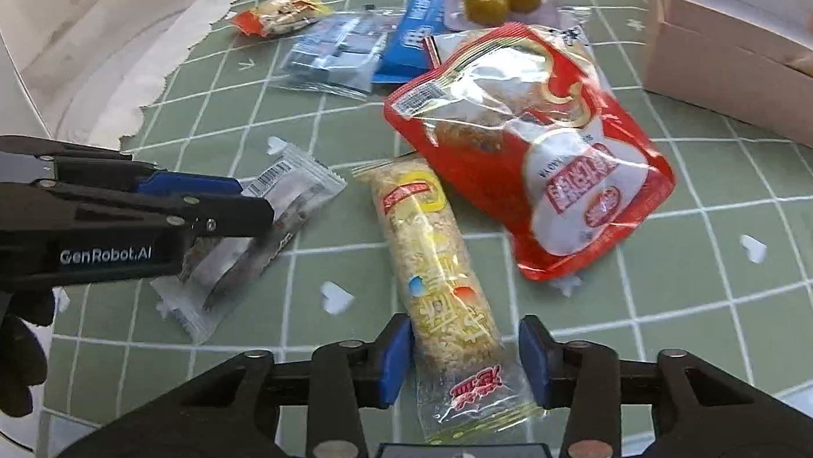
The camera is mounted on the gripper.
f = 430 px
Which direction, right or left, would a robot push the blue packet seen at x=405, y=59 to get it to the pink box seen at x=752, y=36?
right
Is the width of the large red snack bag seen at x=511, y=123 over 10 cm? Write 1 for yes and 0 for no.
0
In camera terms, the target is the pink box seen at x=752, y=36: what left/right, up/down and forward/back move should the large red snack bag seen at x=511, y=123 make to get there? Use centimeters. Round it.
right by 14 cm; up by 6 cm; forward by 0 cm
